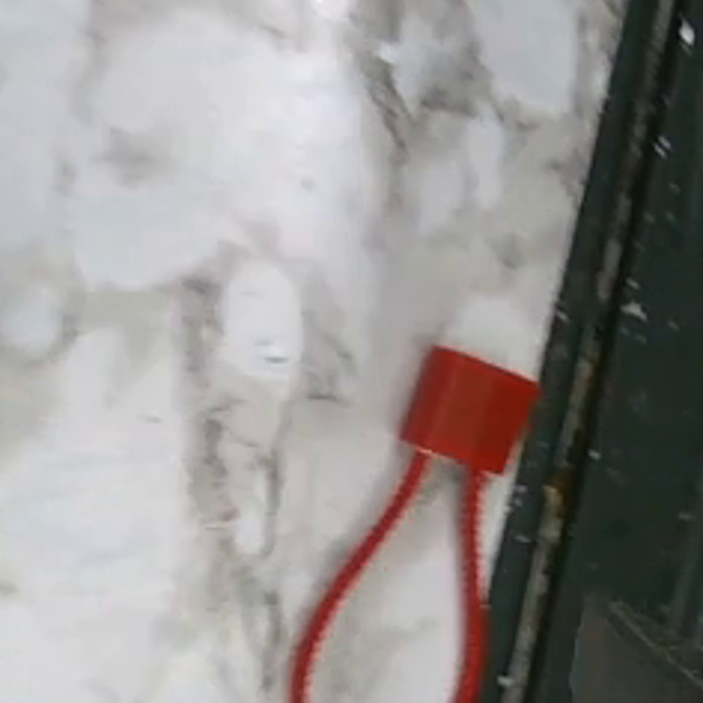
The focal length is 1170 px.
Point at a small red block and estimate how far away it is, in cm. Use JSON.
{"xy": [466, 418], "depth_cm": 34.5}
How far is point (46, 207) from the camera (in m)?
0.32
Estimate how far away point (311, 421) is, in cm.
35.1
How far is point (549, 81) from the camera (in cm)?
35.9
